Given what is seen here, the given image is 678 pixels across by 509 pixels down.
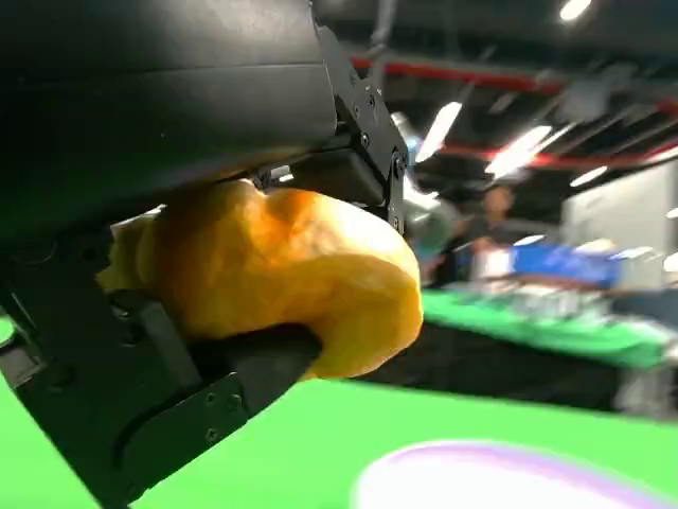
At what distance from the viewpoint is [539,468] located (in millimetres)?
291

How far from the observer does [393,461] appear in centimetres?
28.4

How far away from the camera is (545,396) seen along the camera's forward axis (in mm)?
831

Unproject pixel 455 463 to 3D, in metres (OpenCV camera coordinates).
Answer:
(0.079, 0.150, 0.298)

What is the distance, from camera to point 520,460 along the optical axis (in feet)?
0.97

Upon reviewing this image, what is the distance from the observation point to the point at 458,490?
10.50 inches

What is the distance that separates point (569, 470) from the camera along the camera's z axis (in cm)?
28.2

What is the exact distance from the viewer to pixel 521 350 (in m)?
0.84

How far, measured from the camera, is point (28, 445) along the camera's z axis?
0.26 m

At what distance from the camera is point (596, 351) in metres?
0.84
